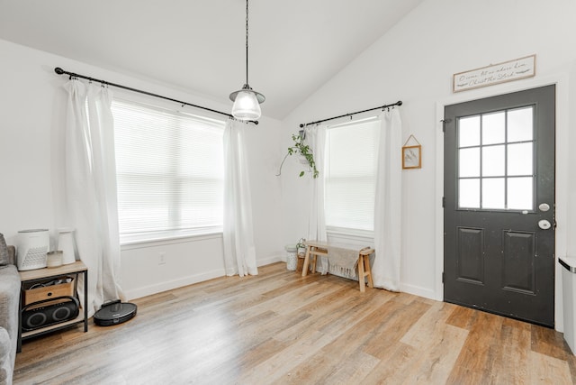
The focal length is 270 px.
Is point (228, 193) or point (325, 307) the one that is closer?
point (325, 307)

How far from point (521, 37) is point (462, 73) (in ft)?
1.69

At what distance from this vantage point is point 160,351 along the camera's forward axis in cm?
203

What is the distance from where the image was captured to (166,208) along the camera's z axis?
340 cm

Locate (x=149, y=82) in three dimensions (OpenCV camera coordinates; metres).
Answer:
(-1.60, -1.27, 3.18)

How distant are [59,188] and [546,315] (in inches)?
180

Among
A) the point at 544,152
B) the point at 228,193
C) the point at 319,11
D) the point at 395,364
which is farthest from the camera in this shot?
the point at 228,193

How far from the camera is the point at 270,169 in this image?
15.1ft

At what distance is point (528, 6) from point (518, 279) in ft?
8.27

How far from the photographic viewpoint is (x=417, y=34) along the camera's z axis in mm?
3197

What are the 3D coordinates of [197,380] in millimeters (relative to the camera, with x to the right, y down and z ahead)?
(-566, 1171, 1713)

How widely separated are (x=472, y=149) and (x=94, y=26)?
12.4ft

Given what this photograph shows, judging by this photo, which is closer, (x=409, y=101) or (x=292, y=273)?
(x=409, y=101)

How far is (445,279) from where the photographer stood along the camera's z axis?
298cm

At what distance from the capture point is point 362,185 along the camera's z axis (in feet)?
12.3

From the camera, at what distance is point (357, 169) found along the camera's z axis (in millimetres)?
3783

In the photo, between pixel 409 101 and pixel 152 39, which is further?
pixel 409 101

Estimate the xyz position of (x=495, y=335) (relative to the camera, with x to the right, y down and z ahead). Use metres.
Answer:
(1.71, 1.18, 2.26)

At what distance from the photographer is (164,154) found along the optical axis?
11.0 feet

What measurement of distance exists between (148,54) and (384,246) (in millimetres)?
3393

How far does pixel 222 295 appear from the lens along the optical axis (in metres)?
3.13

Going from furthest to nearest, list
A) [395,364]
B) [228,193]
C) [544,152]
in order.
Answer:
[228,193] > [544,152] > [395,364]

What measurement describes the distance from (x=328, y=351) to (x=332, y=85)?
3.41 meters
